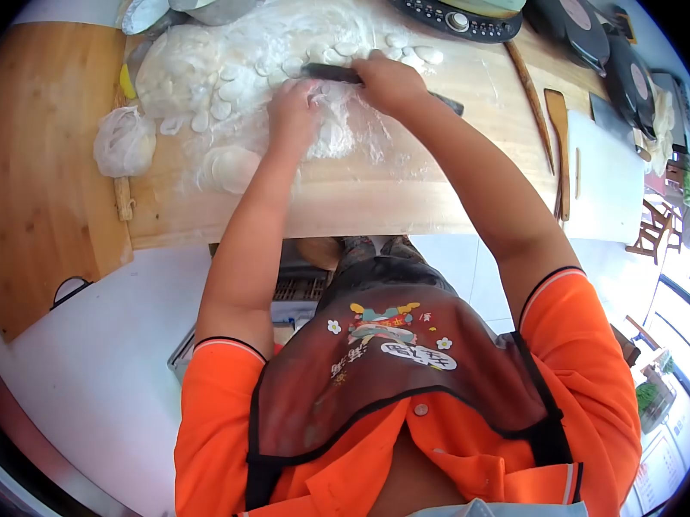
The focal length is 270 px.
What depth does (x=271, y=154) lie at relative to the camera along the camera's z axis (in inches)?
12.80

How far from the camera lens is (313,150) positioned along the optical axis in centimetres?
41.3

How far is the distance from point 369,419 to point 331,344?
116 millimetres

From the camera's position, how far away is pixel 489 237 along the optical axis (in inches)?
10.63

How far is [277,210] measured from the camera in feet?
1.049

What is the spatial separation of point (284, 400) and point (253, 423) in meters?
0.034

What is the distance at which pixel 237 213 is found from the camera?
0.309 meters

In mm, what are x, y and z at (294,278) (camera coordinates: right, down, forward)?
(-240, 94, 1233)

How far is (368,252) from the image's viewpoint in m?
1.098

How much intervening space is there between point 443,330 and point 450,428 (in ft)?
0.402

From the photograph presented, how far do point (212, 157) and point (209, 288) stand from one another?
0.880 feet

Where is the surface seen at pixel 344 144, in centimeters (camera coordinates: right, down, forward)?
(0.0, -19.0, 41.0)

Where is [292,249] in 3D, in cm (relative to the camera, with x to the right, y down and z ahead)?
(-22.3, -4.1, 112.3)

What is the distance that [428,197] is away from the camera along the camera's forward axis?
44.2 centimetres

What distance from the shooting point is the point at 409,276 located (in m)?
0.495

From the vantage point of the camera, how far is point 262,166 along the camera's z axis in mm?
325
